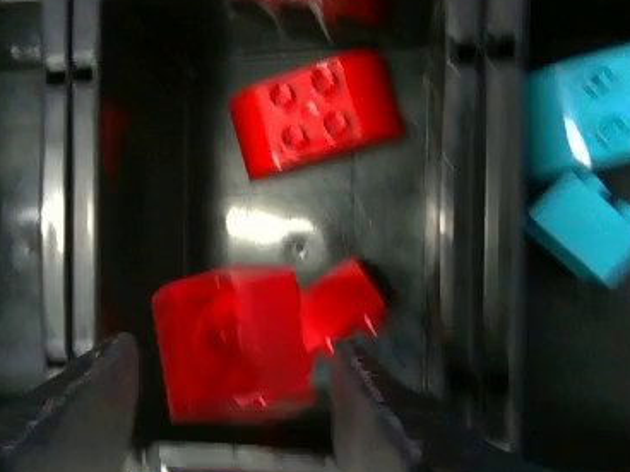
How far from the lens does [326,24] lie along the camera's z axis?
0.232m

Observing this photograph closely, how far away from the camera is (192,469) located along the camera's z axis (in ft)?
0.749

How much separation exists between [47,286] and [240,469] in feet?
0.297

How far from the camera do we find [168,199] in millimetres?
254

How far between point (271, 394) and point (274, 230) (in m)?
0.070

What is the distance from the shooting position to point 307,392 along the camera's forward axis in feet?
0.760

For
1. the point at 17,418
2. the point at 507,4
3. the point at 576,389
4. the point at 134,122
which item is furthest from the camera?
the point at 576,389

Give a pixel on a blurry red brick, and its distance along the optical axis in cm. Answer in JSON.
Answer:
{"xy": [223, 336], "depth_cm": 22.5}

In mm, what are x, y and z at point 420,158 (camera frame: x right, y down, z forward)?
(39, -29, 261)

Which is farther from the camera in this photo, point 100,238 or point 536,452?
point 536,452

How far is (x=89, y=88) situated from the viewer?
19.7cm

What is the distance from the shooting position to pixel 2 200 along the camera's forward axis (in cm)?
28.3

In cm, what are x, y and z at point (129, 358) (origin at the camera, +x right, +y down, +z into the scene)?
(-4.3, 2.8, 15.1)

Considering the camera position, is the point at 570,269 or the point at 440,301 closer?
the point at 440,301

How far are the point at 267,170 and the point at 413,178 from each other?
0.056m

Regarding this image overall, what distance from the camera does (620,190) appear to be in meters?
0.251

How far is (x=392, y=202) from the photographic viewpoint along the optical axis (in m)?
0.262

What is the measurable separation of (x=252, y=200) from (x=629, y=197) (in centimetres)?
13.8
